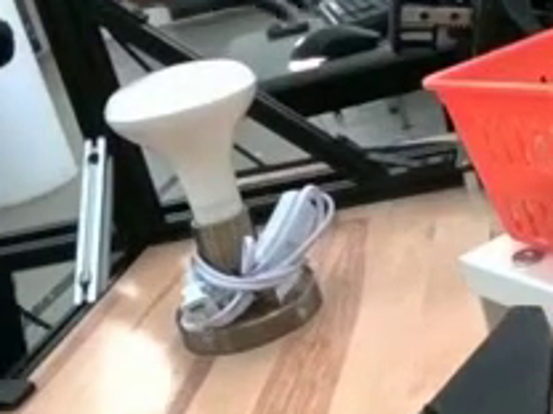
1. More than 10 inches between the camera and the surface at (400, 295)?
yes
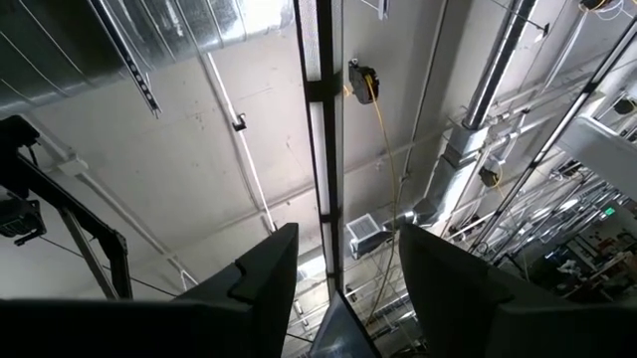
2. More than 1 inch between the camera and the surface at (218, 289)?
yes
